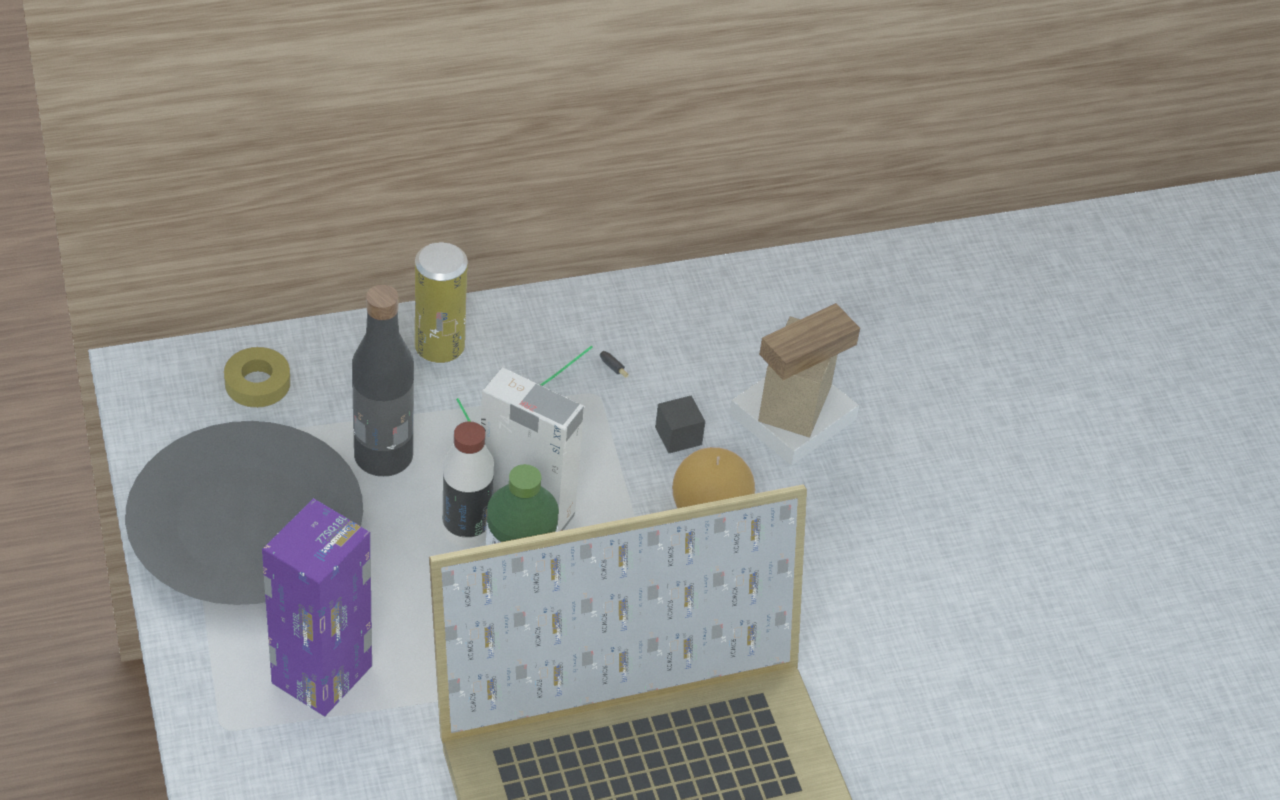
[request] please estimate depth for the laptop at (633, 660)
Report lengths in m. Just the number.
[reply] 2.24
[request] Measure how far the bottle at (383, 390) and the surface at (790, 511) are from each other. Report lengths in m. Just the number.
[reply] 0.43
[request] How far off is the laptop at (633, 660) from the can at (440, 302)? Report lengths in m. Just the number.
[reply] 0.46
[request] How far is the surface at (790, 511) from me, looking through this camera? Report lengths in m. Just the number.
[reply] 2.20
[request] distance camera the surface at (740, 654)
Report lengths in m. Just the number.
[reply] 2.28
[request] Report the depth value at the can at (440, 302). Report lengths in m. Just the number.
[reply] 2.47
[request] what depth is the plug at (613, 363) at
Report lengths in m. Just the number.
[reply] 2.55
